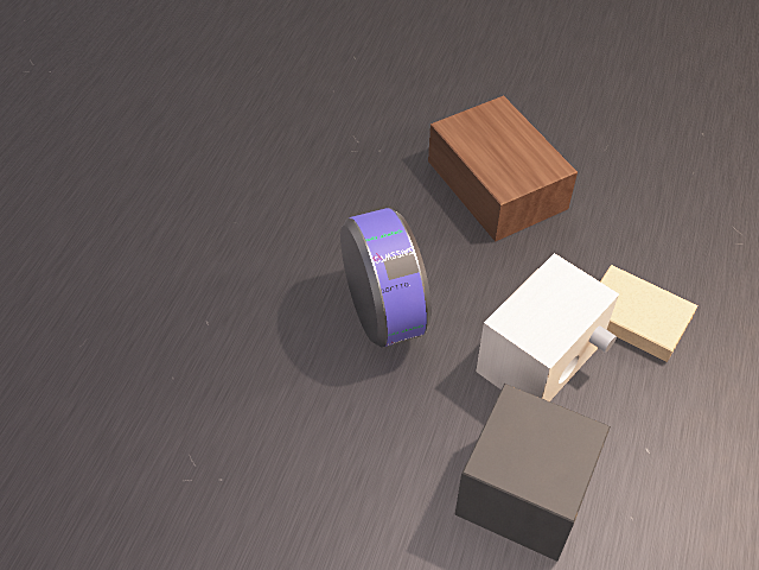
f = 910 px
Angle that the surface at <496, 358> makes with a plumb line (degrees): 0 degrees
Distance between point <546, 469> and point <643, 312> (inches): 6 in
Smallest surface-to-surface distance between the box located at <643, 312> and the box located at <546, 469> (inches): 4 in
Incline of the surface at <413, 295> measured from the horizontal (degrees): 57 degrees
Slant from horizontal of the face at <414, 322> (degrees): 85 degrees
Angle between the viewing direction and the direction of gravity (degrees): 38 degrees
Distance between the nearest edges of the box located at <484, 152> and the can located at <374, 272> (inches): 3 in
